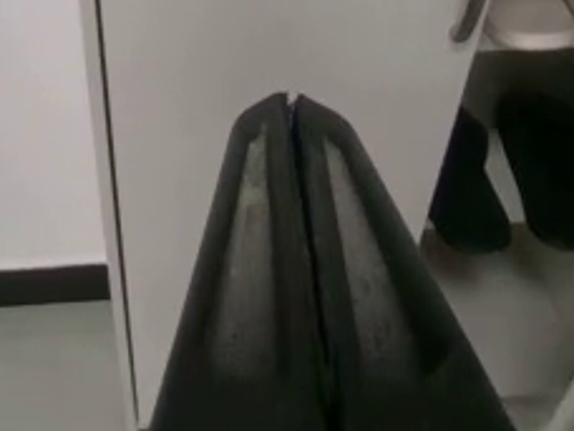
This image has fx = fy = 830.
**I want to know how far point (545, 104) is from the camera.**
Looking through the camera, point (545, 104) is about 32.0 inches away.

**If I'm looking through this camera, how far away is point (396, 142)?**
The z-distance from the camera to point (396, 142) is 21.1 inches.

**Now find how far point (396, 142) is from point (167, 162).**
Measured point to point, point (167, 162) and point (396, 142) are 5.9 inches apart.

